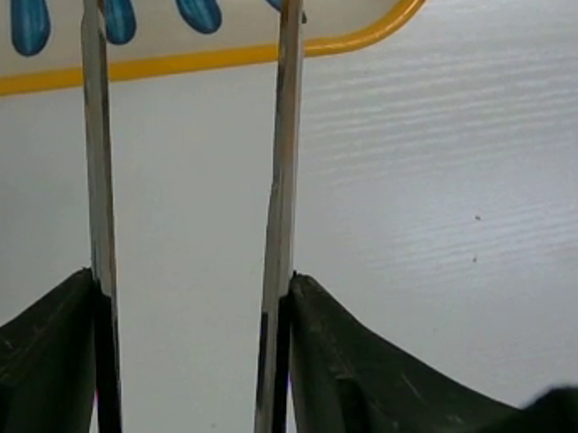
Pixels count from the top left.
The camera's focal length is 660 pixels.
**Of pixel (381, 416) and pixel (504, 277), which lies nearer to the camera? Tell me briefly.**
Pixel (381, 416), it seems.

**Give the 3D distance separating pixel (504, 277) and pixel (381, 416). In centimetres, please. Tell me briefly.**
Looks like 27.0 cm.

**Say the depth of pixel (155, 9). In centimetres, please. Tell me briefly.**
24.7 cm, roughly.

